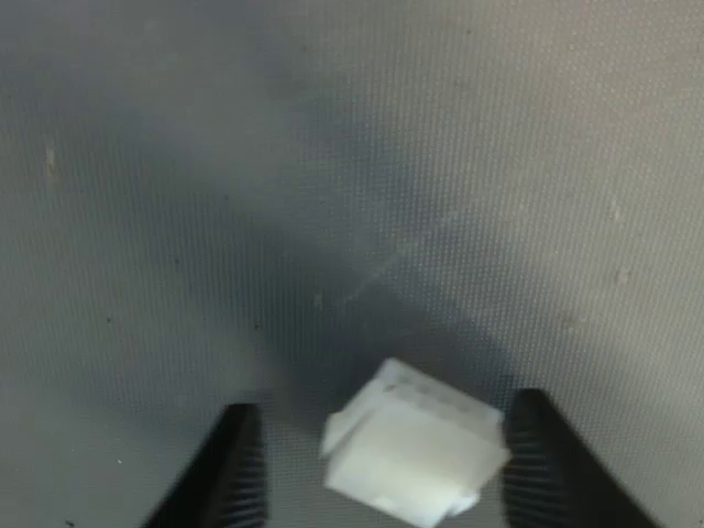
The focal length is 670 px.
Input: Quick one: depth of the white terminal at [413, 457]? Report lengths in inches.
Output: It's roughly 4.6 in from the lens.
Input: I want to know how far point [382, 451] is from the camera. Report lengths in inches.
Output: About 4.6 in from the camera.
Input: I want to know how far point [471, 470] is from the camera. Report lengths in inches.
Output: 4.6 in from the camera.
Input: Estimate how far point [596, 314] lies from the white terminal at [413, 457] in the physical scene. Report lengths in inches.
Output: It comes to 1.6 in.
